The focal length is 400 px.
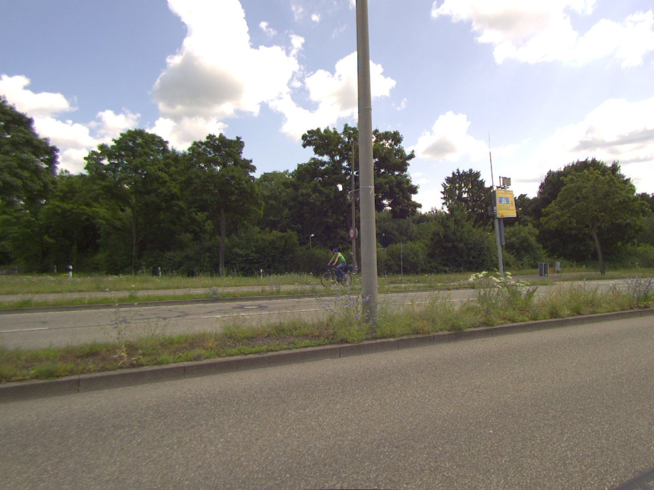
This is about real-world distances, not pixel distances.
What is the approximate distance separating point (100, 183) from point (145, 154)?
4.48 m

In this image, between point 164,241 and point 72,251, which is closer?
point 164,241

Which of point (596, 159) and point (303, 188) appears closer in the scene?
point (303, 188)

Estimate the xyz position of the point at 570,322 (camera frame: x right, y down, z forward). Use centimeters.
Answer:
(493, 151, 781)

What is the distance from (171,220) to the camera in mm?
40923

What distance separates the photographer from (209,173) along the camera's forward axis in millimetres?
33510

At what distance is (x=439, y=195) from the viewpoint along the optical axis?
69.7 metres

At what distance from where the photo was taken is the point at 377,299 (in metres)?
6.92

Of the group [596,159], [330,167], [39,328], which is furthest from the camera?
[596,159]

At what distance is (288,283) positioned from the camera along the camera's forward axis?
18.5 meters

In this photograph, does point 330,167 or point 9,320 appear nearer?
point 9,320

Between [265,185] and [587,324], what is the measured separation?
4692 cm

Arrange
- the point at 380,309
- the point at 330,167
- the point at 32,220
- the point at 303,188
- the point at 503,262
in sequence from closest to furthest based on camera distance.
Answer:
1. the point at 380,309
2. the point at 303,188
3. the point at 330,167
4. the point at 503,262
5. the point at 32,220

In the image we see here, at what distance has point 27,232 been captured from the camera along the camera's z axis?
5398cm

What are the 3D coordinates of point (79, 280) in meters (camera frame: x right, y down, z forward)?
(-10.39, 1.45, 17.74)

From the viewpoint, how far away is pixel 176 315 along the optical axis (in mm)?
9632

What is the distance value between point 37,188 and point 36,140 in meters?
6.56

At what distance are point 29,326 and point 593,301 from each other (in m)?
12.1

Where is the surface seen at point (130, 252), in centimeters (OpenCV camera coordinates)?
(-2035, 73, 4343)

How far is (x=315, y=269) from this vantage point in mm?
33883

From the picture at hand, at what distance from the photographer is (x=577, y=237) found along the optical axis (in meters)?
41.8

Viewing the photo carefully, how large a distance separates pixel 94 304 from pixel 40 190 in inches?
1145

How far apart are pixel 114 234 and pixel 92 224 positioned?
32.1 feet
